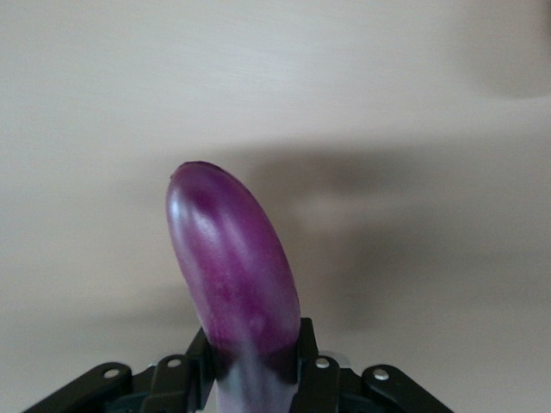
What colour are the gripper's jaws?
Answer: The gripper's jaws are black.
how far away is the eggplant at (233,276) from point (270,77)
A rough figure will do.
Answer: 109 millimeters
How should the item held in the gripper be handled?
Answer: It should be held with a gentle yet secure grip so that its smooth skin is neither bruised nor allowed to slip.
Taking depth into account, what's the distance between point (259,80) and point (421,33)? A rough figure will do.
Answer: 82 millimeters
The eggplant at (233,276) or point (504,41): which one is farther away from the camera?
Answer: Point (504,41)
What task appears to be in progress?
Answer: The gripper appears to be grasping a vegetable, presumably in order to move it elsewhere.
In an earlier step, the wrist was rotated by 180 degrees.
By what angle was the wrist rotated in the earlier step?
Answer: 180 degrees
